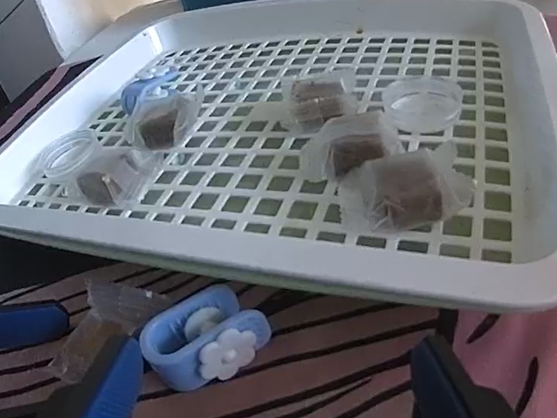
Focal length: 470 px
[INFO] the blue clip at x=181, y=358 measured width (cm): 4.0
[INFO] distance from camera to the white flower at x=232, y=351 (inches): 5.9
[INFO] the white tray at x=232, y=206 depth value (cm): 20.5
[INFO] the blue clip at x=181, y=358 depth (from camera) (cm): 14.3
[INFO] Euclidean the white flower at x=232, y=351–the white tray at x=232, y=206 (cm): 7.4
